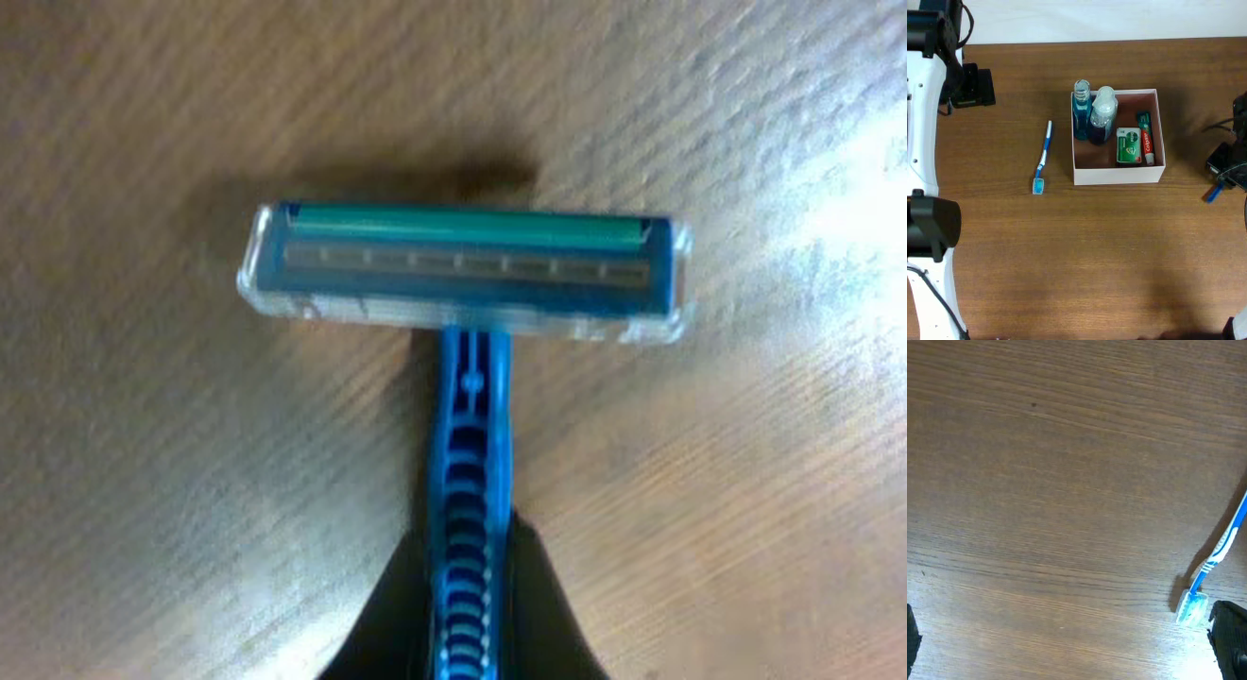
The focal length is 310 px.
<question>How far ahead along the tool axis is the blue toothbrush seen at (1232, 533) from the TCP, in cm?</question>
<answer>around 17.5 centimetres</answer>
<question>The blue toothbrush seen at (1232, 533), left or right of the fingertips, and how much, in cm?</question>
<answer>15.4 centimetres to the right</answer>
